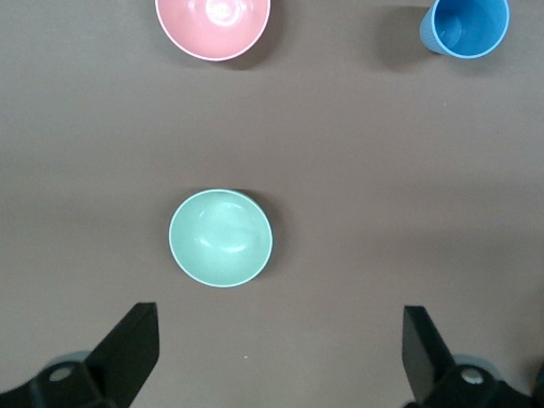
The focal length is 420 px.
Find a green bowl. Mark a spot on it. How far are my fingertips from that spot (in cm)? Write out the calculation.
Where the fingertips would meet: pixel (284, 314), depth ≈ 16.4 cm
Green bowl: pixel (221, 237), depth ≈ 59.0 cm
Forward = object depth - fingertip depth = 59.0 - 16.4 = 42.6 cm
Right of the fingertips ≈ -11.7 cm
Down from the fingertips ≈ 4.5 cm
Straight-line distance = √(forward² + right² + down²) = √(42.6² + (-11.7)² + 4.5²) = 44.4 cm
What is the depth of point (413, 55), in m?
0.548
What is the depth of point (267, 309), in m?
0.619
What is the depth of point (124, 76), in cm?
55.5
